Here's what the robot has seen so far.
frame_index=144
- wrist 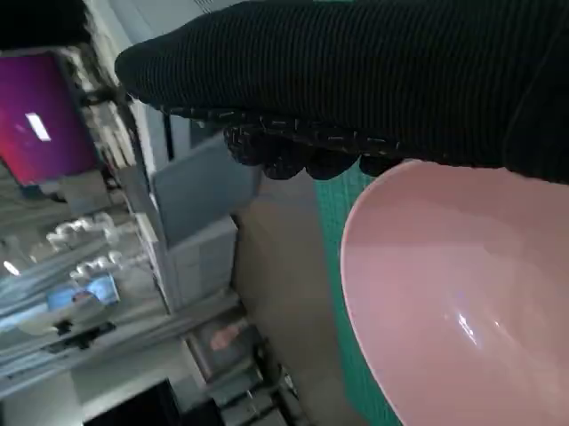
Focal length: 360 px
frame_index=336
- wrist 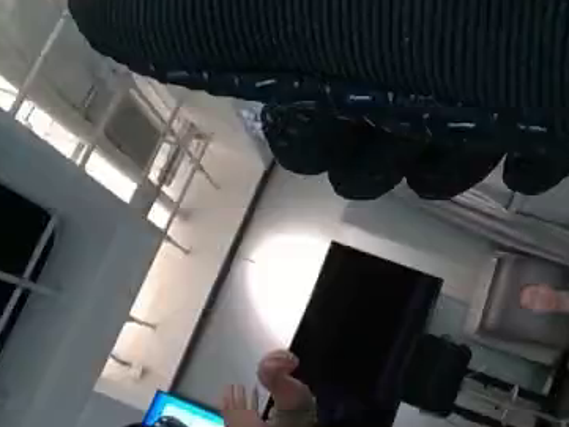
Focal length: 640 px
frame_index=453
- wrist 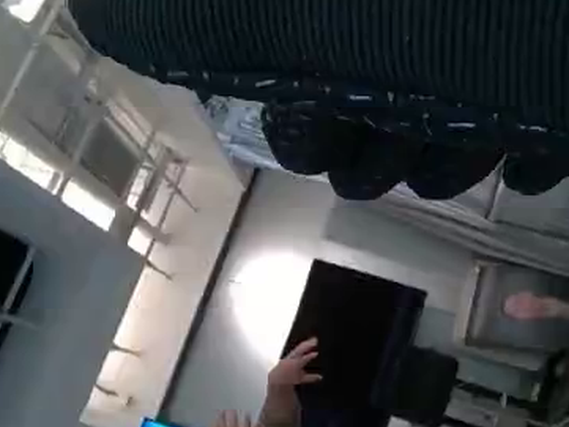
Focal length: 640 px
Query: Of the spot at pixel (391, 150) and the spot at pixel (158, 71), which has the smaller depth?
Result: the spot at pixel (158, 71)
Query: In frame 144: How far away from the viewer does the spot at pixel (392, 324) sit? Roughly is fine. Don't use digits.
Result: eleven inches
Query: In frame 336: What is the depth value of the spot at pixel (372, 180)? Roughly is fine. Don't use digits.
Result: five inches
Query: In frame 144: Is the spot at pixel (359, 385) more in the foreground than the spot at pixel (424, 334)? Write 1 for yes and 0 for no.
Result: 0
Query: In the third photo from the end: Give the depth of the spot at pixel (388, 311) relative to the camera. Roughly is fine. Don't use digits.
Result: eleven inches
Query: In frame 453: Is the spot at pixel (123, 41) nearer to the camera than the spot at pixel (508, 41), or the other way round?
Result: the spot at pixel (508, 41)
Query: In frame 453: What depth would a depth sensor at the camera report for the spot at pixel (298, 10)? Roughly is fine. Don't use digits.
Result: three inches
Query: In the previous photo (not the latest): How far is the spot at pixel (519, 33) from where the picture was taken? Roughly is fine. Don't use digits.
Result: three inches
